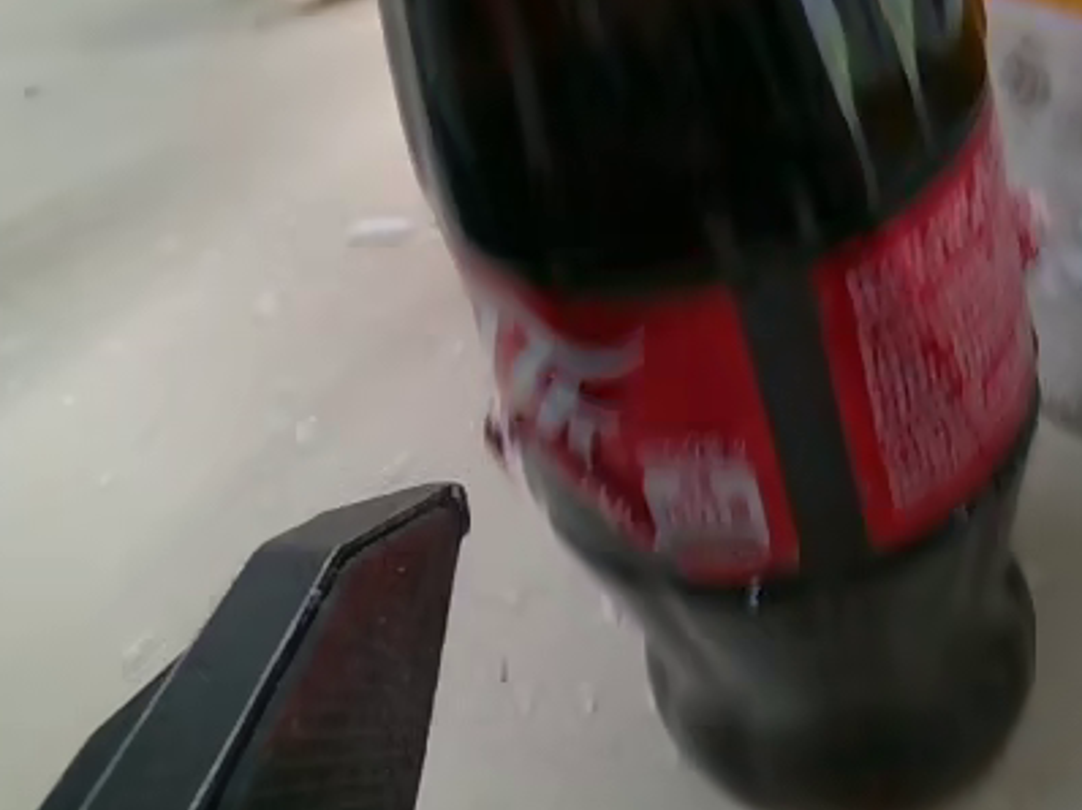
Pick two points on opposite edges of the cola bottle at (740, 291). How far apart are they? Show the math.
Real size: about 5.8 cm
Edge pixels: (486, 346), (1028, 229)
Size in pixels = sqrt((1028 - 486)^2 + (346 - 229)^2) = 554 px
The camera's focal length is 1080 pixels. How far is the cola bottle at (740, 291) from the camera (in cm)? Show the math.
Depth = focal length * real size / size in pixels = 1080 * 5.8 / 554 = 11.3 cm
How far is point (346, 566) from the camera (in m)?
0.077
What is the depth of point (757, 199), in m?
0.090
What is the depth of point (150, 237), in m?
0.307
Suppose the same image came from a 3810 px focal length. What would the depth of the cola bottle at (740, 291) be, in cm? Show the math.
Depth = focal length * real size / size in pixels = 3810 * 5.8 / 554 = 39.9 cm
